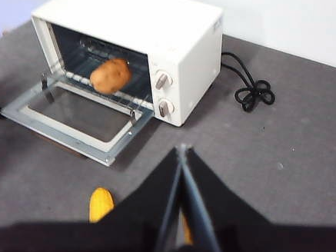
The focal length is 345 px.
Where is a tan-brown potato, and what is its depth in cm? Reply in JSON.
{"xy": [110, 74], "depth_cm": 69.2}
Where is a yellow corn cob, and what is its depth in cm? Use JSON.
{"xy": [101, 204], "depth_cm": 59.5}
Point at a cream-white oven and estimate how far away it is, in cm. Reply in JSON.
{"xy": [162, 29], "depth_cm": 67.6}
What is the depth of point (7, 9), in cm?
156.2
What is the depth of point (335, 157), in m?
0.701
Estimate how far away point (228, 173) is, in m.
0.675
